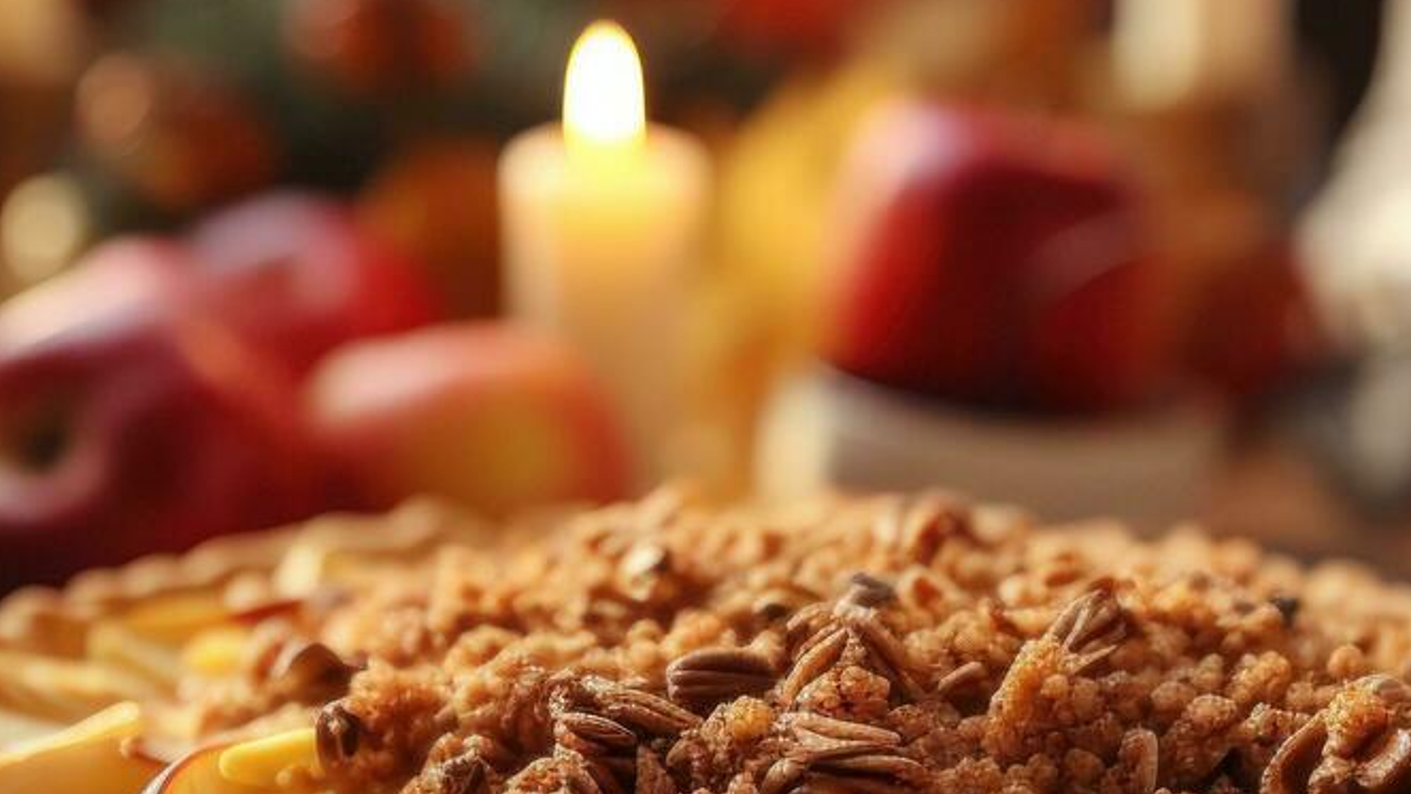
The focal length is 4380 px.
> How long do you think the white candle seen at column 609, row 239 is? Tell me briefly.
My estimate is 8.7 centimetres.
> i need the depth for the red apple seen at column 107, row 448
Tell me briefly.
The camera is 78.0 centimetres from the red apple seen at column 107, row 448.
